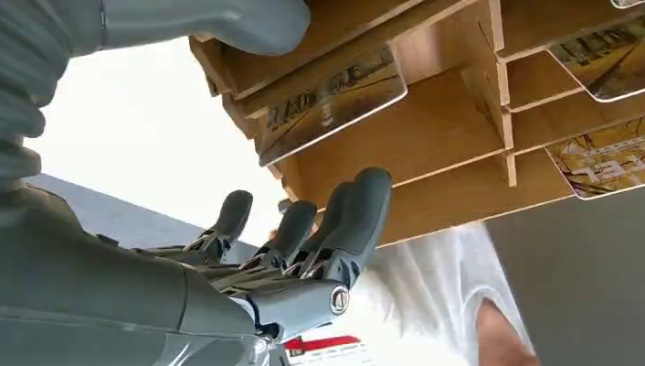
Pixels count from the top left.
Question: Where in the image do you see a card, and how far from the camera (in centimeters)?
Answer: (334,101), 13.3 centimeters

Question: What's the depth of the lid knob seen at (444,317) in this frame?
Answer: Not in frame.

